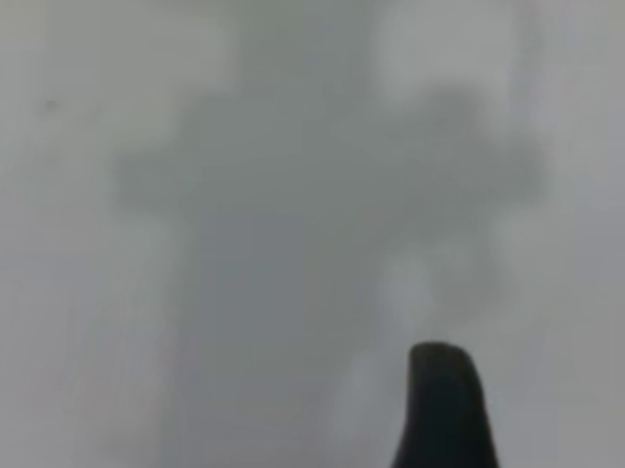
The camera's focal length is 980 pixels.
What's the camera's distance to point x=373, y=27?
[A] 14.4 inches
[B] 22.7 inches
A

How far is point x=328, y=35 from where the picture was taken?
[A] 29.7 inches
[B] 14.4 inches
B

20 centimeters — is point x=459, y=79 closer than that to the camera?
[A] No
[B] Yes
A

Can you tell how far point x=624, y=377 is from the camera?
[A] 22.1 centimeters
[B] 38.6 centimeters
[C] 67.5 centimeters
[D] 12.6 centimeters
B

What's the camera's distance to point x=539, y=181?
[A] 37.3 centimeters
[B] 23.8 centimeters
A

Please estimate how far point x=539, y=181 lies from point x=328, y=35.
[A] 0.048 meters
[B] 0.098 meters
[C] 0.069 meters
B

